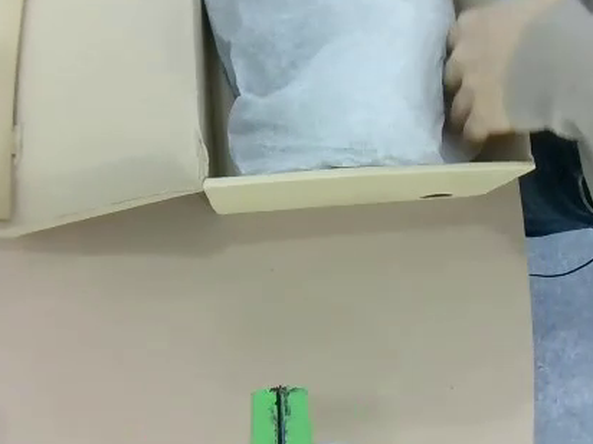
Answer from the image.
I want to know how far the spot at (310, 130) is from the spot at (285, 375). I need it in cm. Approximately 20.0 cm.
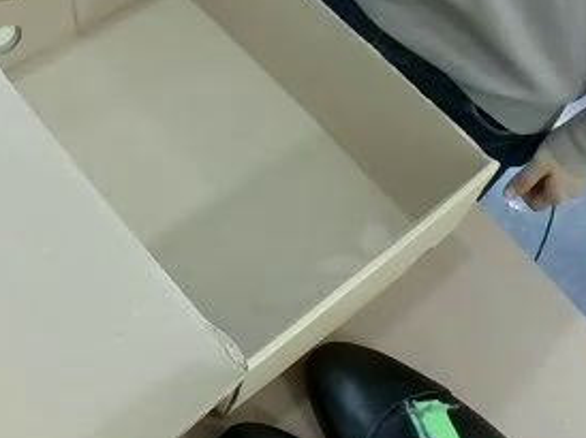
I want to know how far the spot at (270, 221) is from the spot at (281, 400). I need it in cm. Approximately 13.5 cm.
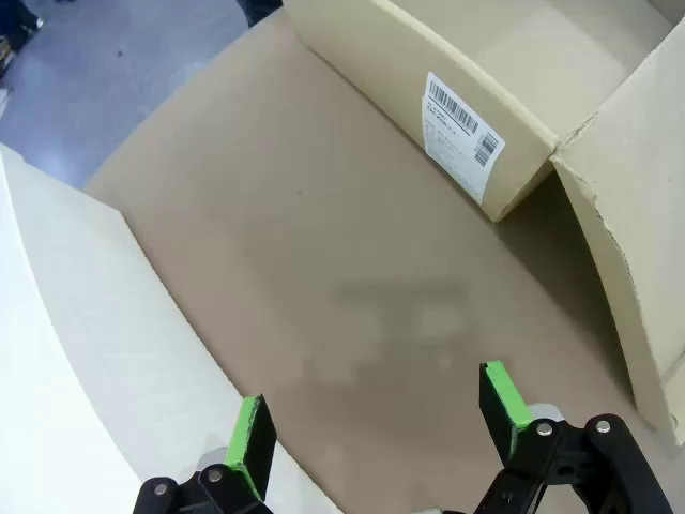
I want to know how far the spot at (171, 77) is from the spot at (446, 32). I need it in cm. Approximately 161.7 cm.
